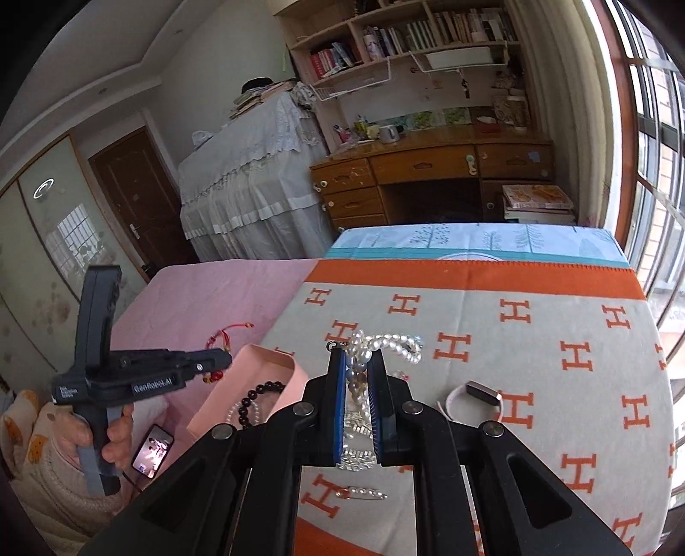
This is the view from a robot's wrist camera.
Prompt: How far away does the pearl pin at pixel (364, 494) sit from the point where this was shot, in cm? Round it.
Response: Roughly 22 cm.

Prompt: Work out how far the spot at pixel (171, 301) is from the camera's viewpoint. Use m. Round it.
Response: Around 1.10 m.

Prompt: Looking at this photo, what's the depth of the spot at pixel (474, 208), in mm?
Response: Roughly 1159 mm from the viewpoint.

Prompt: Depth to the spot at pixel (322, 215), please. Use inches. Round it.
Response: I'd estimate 61 in.

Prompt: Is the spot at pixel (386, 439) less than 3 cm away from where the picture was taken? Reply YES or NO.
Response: NO

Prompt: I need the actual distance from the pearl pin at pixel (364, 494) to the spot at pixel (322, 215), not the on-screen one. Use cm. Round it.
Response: 152 cm

